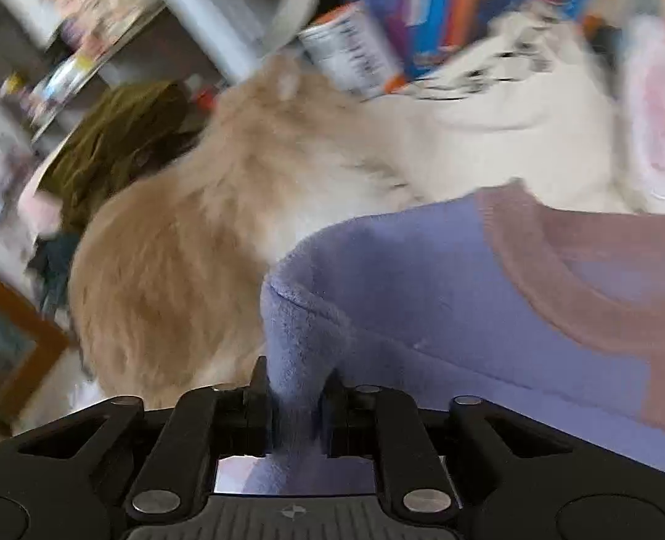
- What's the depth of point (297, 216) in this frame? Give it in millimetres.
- Around 364 millimetres.
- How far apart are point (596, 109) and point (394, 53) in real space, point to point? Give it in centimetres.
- About 22.6 centimetres.
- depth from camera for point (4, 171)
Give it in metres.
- Approximately 2.101 metres.
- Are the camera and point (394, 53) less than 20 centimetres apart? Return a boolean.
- False
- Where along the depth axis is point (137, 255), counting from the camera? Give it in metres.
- That's 0.384 metres.
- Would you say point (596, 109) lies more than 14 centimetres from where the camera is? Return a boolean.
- True
